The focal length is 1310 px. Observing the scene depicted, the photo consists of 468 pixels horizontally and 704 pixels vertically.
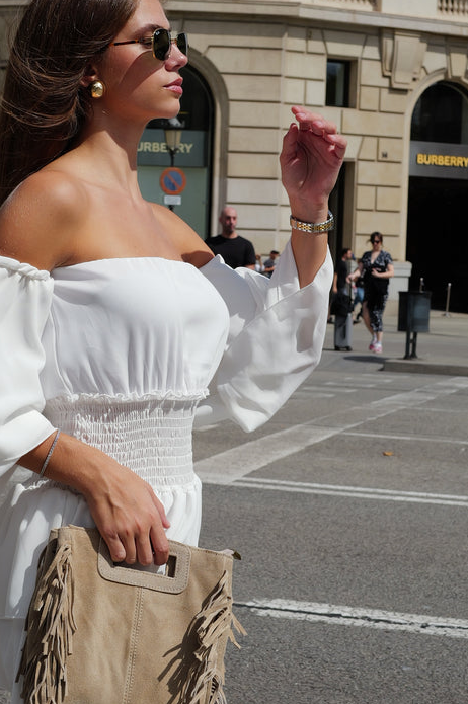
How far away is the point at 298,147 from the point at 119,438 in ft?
2.40

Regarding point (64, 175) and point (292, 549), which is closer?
point (64, 175)

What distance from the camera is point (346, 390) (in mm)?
15352

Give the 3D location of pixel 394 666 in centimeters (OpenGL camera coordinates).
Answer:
(60, -119, -503)

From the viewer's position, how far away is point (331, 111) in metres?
31.7

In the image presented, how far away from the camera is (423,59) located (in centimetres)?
3268

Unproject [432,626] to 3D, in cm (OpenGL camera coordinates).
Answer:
(83, -115, -558)

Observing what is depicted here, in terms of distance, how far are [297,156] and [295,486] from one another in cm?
625

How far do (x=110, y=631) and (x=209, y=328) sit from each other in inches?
23.2

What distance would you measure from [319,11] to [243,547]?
25.7 metres

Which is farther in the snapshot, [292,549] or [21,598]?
[292,549]

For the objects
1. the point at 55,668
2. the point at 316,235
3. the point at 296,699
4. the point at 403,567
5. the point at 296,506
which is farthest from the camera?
the point at 296,506

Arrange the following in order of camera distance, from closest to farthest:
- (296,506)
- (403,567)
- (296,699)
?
1. (296,699)
2. (403,567)
3. (296,506)

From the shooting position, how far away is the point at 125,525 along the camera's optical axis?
7.00 ft

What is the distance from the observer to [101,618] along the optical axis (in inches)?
83.9

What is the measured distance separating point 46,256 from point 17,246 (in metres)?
0.05

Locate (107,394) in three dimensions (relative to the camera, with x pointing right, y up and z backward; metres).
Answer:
(-0.22, -0.07, -2.28)

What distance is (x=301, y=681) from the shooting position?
15.8 ft

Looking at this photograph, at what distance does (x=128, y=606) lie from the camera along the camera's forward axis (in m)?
2.15

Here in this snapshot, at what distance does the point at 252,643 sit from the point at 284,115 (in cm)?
2646

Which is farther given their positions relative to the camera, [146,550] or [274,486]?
[274,486]

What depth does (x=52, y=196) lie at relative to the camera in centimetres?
223

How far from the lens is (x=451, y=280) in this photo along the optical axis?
34737 mm
